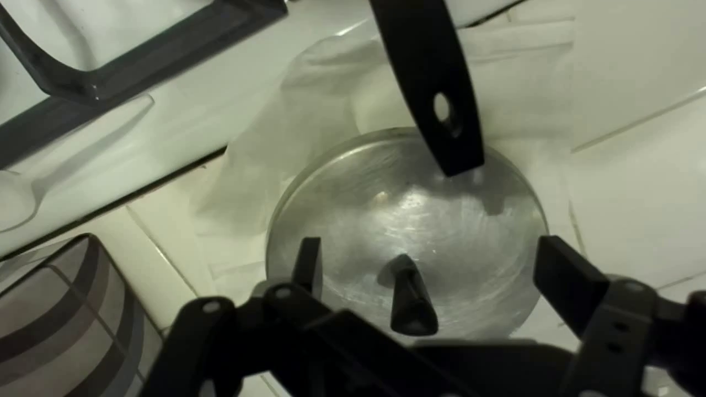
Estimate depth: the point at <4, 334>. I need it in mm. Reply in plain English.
From the viewpoint of this photo, the point at <4, 334> is 174 mm away.
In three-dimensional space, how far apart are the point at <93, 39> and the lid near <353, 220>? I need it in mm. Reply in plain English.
Between the point at <93, 39> and the lid near <353, 220>, the distance is 176 mm.
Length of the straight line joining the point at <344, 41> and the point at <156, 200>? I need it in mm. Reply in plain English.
From the point at <344, 41> to the point at <156, 200> it is 135 mm.
